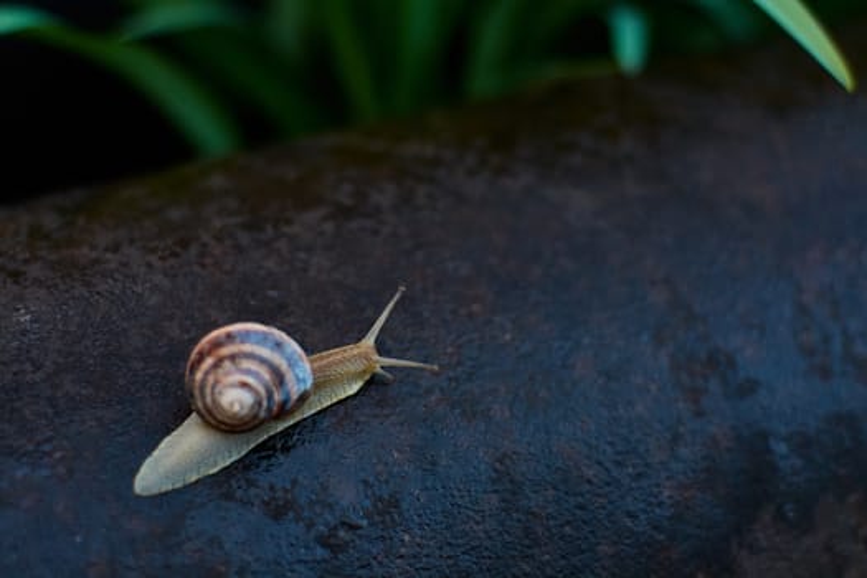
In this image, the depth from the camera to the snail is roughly 0.28 meters.
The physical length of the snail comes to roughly 0.06 meters.
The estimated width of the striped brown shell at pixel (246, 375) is 0.02 meters.
